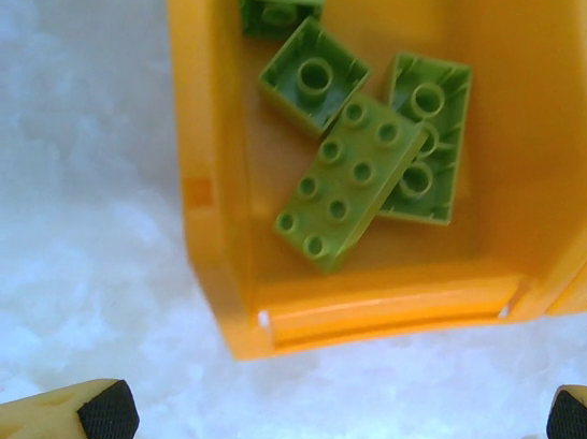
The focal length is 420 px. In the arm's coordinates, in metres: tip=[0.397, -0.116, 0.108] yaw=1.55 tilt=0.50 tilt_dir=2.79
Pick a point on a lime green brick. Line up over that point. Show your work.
Lime green brick: pixel (428, 90)
Where the gripper would land: (311, 348)
Error right in the image ~ 0.046 m
Error up in the image ~ 0.100 m
Image right, in the arm's axes = (cos(yaw), sin(yaw)) = (cos(1.55), sin(1.55)) = (0.021, 1.000)
Image up, in the arm's axes = (-sin(yaw), cos(yaw)) = (-1.000, 0.021)
Move = error right * image right + error up * image up = 0.046 * (0.021, 1.000) + 0.100 * (-1.000, 0.021) = (-0.099, 0.048) m
Target = tip + move = (0.397, -0.116) + (-0.099, 0.048) = (0.298, -0.068) m
Distance to move = sqrt((-0.099)**2 + 0.048**2) = 0.110 m
Already lined up (within 0.02 m)? 0.110 >= 0.02, so no
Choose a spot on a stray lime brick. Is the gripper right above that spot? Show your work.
Stray lime brick: pixel (373, 144)
Where the gripper would land: (311, 348)
Error right in the image ~ 0.020 m
Error up in the image ~ 0.073 m
Image right, in the arm's axes = (cos(yaw), sin(yaw)) = (cos(1.55), sin(1.55)) = (0.021, 1.000)
Image up, in the arm's axes = (-sin(yaw), cos(yaw)) = (-1.000, 0.021)
Move = error right * image right + error up * image up = 0.020 * (0.021, 1.000) + 0.073 * (-1.000, 0.021) = (-0.073, 0.022) m
Target = tip + move = (0.397, -0.116) + (-0.073, 0.022) = (0.324, -0.094) m
Distance to move = sqrt((-0.073)**2 + 0.022**2) = 0.076 m
Lined up (within 0.02 m)? 0.076 >= 0.02, so no
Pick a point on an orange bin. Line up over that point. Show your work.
Orange bin: pixel (541, 195)
Where the gripper would land: (311, 348)
Error right in the image ~ 0.074 m
Error up in the image ~ 0.054 m
Image right, in the arm's axes = (cos(yaw), sin(yaw)) = (cos(1.55), sin(1.55)) = (0.021, 1.000)
Image up, in the arm's axes = (-sin(yaw), cos(yaw)) = (-1.000, 0.021)
Move = error right * image right + error up * image up = 0.074 * (0.021, 1.000) + 0.054 * (-1.000, 0.021) = (-0.052, 0.075) m
Target = tip + move = (0.397, -0.116) + (-0.052, 0.075) = (0.345, -0.041) m
Distance to move = sqrt((-0.052)**2 + 0.075**2) = 0.091 m
Already lined up (within 0.02 m)? 0.091 >= 0.02, so no
